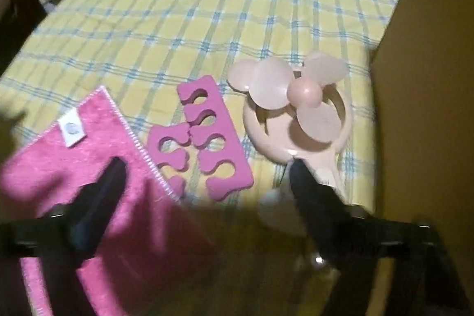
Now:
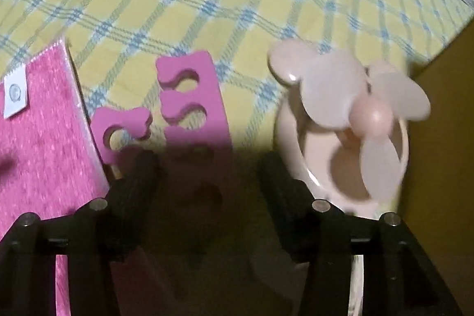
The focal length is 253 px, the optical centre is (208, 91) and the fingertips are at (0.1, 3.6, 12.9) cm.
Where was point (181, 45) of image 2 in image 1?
[191, 76]
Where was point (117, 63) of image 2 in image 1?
[148, 96]
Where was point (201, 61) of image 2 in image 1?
[207, 83]
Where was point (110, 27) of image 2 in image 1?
[137, 72]
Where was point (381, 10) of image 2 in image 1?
[339, 15]
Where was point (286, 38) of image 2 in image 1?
[264, 56]
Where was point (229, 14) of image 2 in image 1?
[221, 48]
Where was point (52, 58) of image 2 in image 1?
[98, 99]
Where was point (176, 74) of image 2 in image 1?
[191, 93]
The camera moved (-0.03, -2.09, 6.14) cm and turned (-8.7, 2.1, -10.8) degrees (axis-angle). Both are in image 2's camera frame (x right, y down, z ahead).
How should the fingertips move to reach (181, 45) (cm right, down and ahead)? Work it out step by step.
In image 1: (191, 76)
Lens distortion: too large to triangulate
Depth by eye ~ 15.0 cm
Right of the camera = (x - centre x) * depth / focal length = (181 - 208) * 15.0 / 253 = -1.6 cm
Down from the camera = (y - centre y) * depth / focal length = (45 - 91) * 15.0 / 253 = -2.7 cm
From the fingertips = (right, down, depth) - fingertips = (-1.6, -2.7, 15.0) - (0.1, 3.6, 12.9) = (-1.7, -6.3, 2.1) cm
Between the fingers? no
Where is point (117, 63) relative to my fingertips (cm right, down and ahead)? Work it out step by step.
In image 1: (148, 96)
Lens distortion: too large to triangulate
Depth by eye ~ 14.4 cm
Right of the camera ~ -5.5 cm
Down from the camera ~ -1.7 cm
From the fingertips = (right, down, depth) - fingertips = (-5.5, -1.7, 14.4) - (0.1, 3.6, 12.9) = (-5.6, -5.3, 1.5) cm
Between the fingers? no
